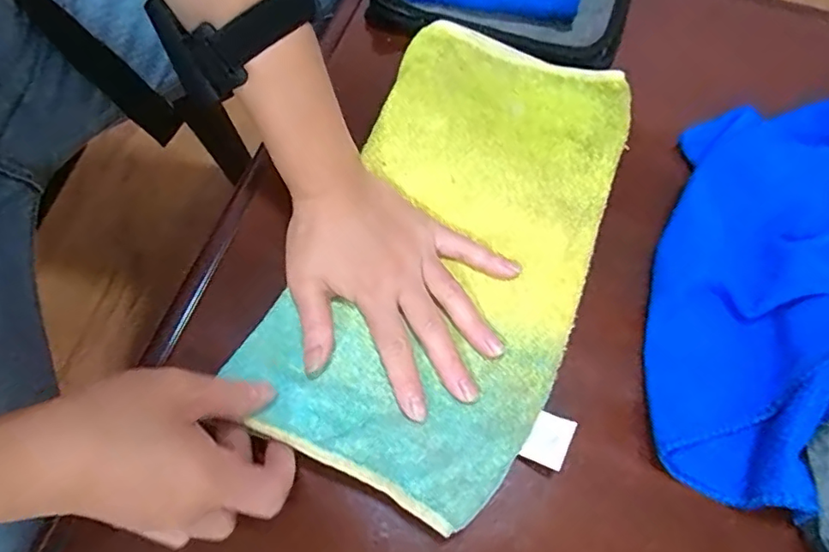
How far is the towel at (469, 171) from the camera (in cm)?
36.6
